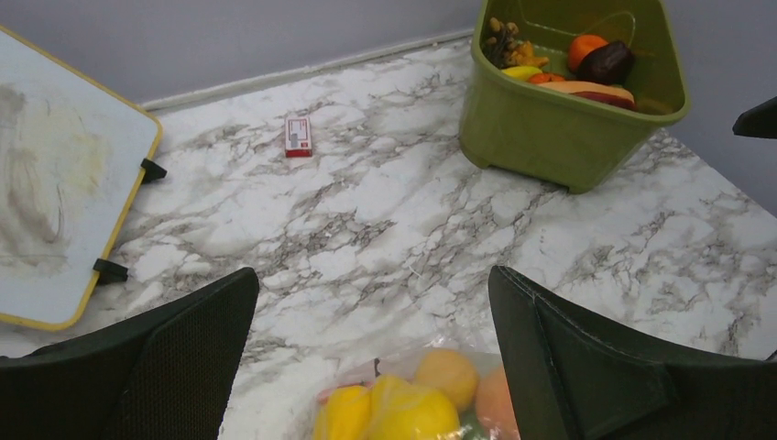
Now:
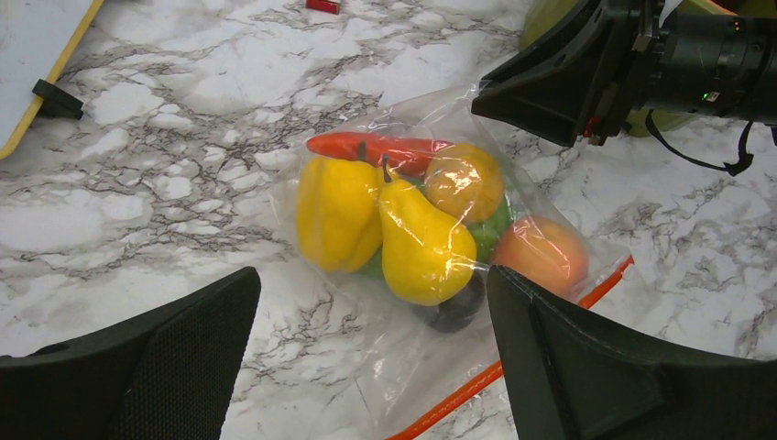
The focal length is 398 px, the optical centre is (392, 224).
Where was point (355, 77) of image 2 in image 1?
[333, 201]
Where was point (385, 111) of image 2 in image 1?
[362, 223]
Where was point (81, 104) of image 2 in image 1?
[126, 269]
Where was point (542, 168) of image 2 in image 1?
[501, 238]
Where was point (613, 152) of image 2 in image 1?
[559, 211]
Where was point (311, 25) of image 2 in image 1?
[292, 169]
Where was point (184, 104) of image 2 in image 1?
[203, 252]
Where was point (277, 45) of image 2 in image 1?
[268, 190]
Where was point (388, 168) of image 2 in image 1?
moved
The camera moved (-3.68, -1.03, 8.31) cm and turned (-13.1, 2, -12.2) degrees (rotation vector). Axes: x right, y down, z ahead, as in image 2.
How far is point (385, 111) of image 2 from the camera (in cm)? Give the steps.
Match in image 1: (362, 223)
Lens distortion: small
With the camera's turn undone = (362, 223) rotated by (13.1, -2, 12.2) degrees = (358, 123)
Parallax in x = 358 − 385 = -27 px
Pixels from centre = 358 − 392 = -34 px
Depth = (focal length × move right − pixels from centre × move ahead) / parallax = (398 × (-3.68) − (-34) × 8.31) / (-27) = (-1464.64 − (-282.54)) / (-27) = -1182.1 / (-27) = 43.8 cm
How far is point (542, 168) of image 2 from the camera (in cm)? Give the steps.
Match in image 1: (501, 238)
Lens distortion: small
With the camera's turn undone = (501, 238) rotated by (13.1, -2, 12.2) degrees = (492, 169)
Parallax in x = 492 − 542 = -50 px
Pixels from centre = 492 − 392 = 100 px
Depth = (focal length × move right − pixels from centre × move ahead) / parallax = (398 × (-3.68) − 100 × 8.31) / (-50) = (-1464.64 − 831) / (-50) = -2295.64 / (-50) = 45.9 cm
